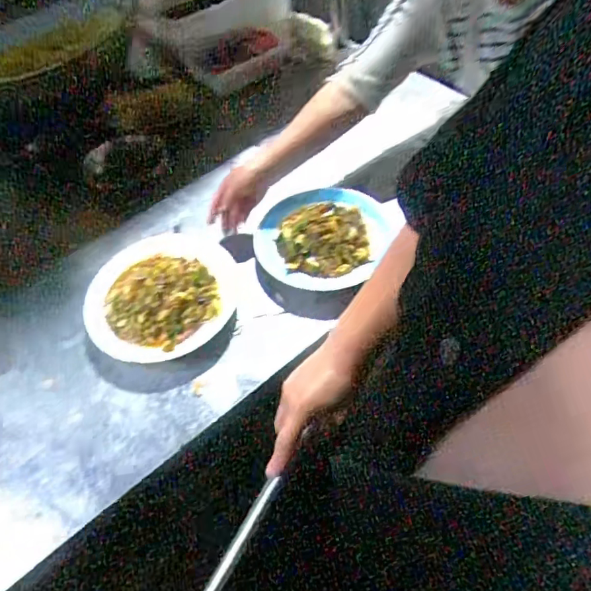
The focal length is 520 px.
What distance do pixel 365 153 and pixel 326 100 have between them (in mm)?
143

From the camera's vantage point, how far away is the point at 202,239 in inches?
37.83

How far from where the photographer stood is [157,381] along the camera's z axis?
81.0 cm

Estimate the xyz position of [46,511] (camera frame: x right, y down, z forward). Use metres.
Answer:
(-0.348, 0.302, 0.729)

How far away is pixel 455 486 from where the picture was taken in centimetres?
56.3

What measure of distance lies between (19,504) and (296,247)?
1.858 feet

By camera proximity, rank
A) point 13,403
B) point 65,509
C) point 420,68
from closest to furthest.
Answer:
point 65,509
point 13,403
point 420,68

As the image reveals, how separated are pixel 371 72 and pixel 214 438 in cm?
68.9

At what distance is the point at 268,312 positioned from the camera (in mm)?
878

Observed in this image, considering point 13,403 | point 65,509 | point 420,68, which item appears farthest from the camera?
point 420,68

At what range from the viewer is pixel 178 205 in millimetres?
1038

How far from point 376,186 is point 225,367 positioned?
1.738 feet

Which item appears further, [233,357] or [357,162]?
[357,162]

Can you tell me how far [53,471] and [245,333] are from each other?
34.8 centimetres

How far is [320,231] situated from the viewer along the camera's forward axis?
897mm

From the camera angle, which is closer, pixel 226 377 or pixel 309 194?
pixel 226 377

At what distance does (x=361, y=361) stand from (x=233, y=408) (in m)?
0.276

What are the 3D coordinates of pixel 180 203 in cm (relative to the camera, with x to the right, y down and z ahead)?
(-23.0, -18.4, 104.0)

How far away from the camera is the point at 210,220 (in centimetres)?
96.6

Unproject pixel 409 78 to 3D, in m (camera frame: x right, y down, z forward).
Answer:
(0.215, -0.408, 0.983)

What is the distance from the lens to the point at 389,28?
907 mm

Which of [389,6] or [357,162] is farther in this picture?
[357,162]

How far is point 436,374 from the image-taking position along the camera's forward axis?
1.850 feet
